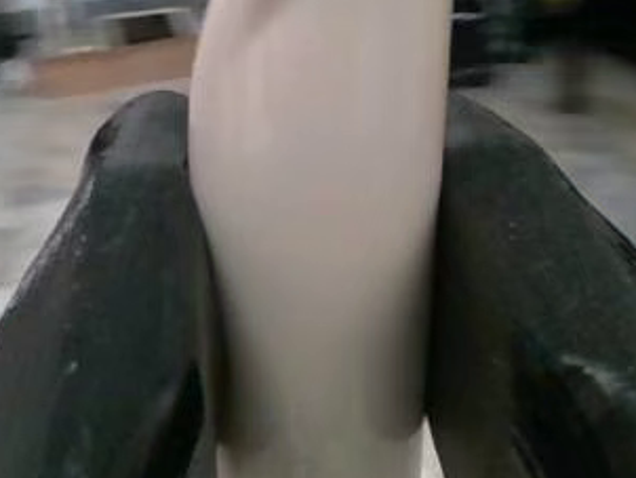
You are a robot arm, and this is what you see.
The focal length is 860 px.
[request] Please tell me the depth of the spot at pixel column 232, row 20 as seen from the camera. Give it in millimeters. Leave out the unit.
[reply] 63
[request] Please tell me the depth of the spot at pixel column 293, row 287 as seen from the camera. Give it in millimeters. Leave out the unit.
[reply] 70
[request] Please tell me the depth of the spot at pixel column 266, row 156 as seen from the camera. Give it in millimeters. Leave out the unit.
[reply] 65
